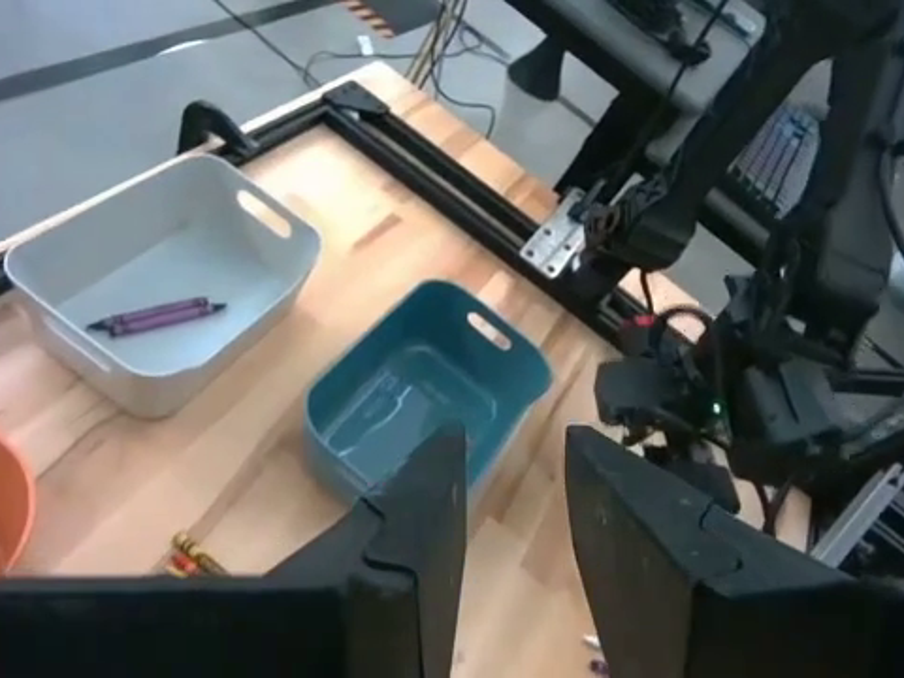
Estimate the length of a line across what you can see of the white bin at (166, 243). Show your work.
Real size ≈ 20.3 cm
Edge pixels: (60, 359), (256, 189)
Size in pixels = √((256 − 60)² + (359 − 189)²) = 259 px
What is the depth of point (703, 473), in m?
0.468
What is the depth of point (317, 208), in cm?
64.1
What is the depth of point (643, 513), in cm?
7.2
